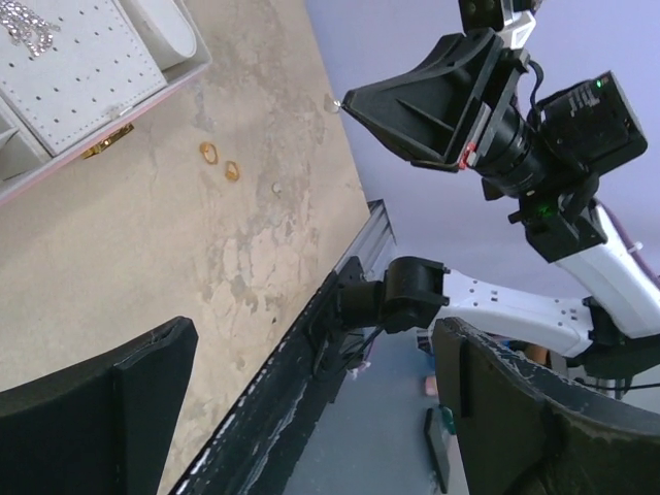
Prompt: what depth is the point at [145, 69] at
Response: roughly 281 mm

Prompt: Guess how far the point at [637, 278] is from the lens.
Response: roughly 446 mm

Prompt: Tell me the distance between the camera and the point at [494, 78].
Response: roughly 316 mm

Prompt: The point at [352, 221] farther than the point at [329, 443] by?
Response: roughly 185 mm

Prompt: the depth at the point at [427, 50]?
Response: roughly 712 mm

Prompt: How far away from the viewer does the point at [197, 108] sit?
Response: roughly 438 mm

